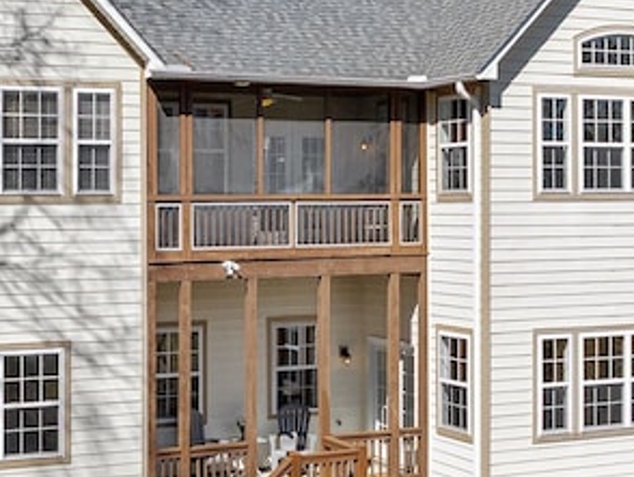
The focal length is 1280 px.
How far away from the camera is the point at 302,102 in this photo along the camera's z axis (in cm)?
1938

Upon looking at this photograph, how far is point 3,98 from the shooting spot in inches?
654

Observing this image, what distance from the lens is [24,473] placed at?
54.4 ft

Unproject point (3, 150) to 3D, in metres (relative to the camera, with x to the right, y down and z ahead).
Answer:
(-4.07, -1.15, 16.64)

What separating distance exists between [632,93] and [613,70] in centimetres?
49

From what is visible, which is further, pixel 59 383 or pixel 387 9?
pixel 387 9

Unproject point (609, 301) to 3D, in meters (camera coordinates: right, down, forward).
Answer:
(4.27, 0.91, 18.77)

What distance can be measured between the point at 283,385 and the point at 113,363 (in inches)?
160

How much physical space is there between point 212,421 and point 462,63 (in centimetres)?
671

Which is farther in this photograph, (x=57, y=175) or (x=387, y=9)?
(x=387, y=9)

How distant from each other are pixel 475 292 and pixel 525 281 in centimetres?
78

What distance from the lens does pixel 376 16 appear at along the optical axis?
65.7ft

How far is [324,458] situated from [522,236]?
417 centimetres

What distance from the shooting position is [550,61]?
18.3 metres

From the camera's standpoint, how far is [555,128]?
728 inches

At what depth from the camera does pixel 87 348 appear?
1699cm

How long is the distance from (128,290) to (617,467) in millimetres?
7571

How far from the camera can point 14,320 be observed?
16.6 meters

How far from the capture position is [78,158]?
1703 cm

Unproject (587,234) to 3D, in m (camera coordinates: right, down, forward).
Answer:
(3.92, -0.06, 18.60)
